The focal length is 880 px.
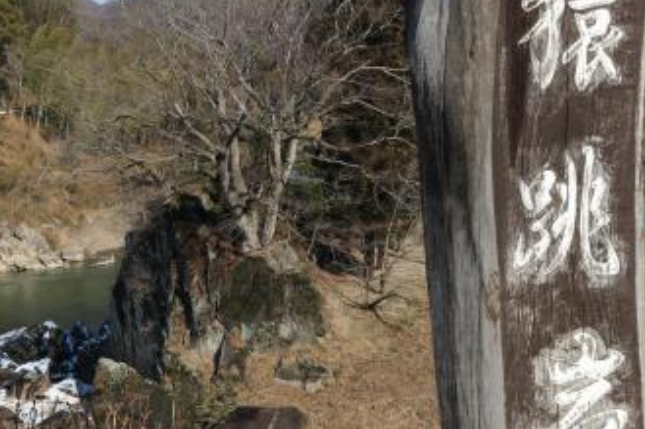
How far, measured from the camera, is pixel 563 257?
162 cm

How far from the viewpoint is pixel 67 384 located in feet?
49.8

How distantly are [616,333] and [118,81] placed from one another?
2358 cm

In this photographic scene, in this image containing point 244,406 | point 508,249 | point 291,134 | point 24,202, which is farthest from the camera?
point 24,202

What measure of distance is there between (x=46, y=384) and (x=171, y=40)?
6548mm

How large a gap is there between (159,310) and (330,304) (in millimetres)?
2883

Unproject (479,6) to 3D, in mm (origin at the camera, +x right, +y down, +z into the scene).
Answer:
(270, -362, 1581)

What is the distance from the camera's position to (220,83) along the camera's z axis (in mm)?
14940

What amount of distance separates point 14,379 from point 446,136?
1541cm

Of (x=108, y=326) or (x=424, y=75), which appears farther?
(x=108, y=326)

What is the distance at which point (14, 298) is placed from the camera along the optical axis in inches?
1020

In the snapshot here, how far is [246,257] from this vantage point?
14602 millimetres

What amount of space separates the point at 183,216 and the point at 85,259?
18132 millimetres

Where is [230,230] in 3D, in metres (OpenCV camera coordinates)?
(-1.56, 0.27, 14.91)

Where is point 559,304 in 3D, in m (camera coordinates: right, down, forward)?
(0.41, 0.16, 1.62)

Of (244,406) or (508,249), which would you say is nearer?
(508,249)

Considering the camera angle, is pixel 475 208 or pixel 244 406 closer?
pixel 475 208

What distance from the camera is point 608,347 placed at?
1650 mm

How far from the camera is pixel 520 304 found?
1.60m

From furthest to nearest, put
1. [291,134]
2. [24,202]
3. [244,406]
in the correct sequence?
[24,202]
[291,134]
[244,406]

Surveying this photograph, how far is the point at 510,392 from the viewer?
1609mm

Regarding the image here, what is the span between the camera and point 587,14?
1.61 m

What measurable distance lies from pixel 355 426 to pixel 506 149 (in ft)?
34.6
